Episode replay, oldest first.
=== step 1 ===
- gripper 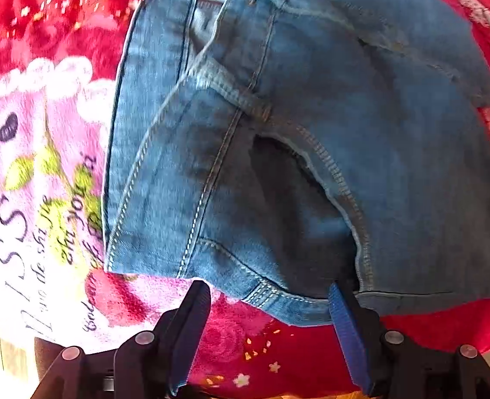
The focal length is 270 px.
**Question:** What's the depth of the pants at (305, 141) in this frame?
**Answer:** 15.3 cm

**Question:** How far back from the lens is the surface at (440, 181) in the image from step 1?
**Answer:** 19.0 cm

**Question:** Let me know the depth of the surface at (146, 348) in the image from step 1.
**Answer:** 6.9 cm

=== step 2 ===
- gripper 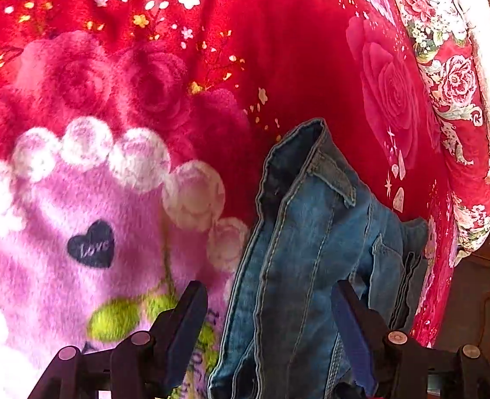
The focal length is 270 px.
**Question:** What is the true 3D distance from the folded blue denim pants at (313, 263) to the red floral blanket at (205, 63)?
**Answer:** 12.6 cm

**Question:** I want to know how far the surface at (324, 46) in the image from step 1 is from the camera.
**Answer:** 17.3 cm

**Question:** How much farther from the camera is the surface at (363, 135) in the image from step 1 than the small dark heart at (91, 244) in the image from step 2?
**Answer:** 7.8 cm

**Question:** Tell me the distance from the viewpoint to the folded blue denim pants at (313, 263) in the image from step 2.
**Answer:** 14.6 cm

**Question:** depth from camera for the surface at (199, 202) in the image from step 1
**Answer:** 12.0 cm

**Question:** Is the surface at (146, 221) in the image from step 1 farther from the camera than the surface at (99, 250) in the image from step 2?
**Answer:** Yes

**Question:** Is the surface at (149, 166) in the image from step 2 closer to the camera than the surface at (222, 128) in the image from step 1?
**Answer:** Yes

